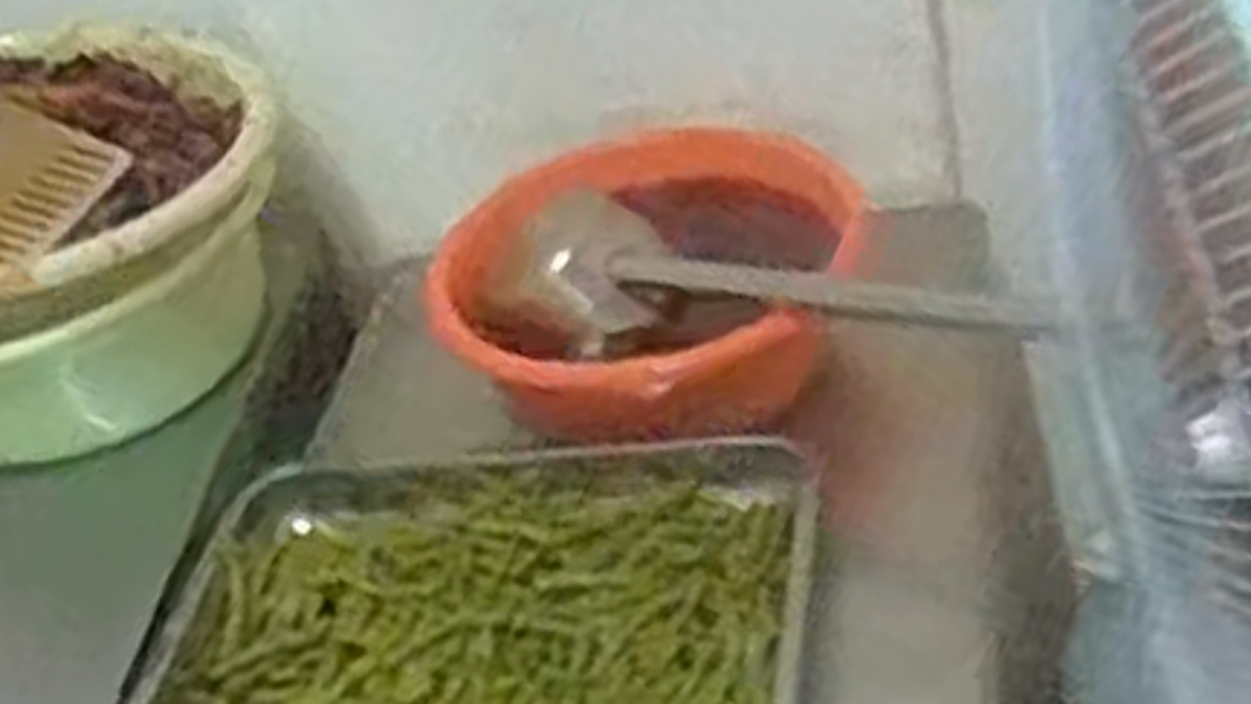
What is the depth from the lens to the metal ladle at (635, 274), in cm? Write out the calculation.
Edge pixels: (541, 209), (1058, 336)
Real span across the view ≈ 34.9 cm
Span in pixels = √((1058 − 541)² + (336 − 209)²) = 532 px
Focal length ≈ 1840 px
Depth = focal length × real span ÷ span in pixels = 1840 × 34.9 ÷ 532 = 120.7 cm
